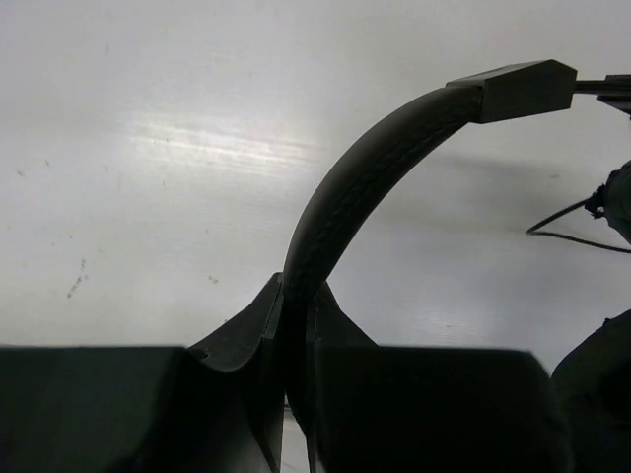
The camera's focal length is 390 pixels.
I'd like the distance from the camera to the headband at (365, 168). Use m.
0.097 metres
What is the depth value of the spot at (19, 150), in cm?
32.9 centimetres
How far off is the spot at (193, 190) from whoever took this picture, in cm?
33.6 centimetres
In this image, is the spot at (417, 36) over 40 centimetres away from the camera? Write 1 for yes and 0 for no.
0
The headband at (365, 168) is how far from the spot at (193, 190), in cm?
26.8 centimetres
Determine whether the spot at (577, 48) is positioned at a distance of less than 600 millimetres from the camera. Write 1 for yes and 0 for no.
1
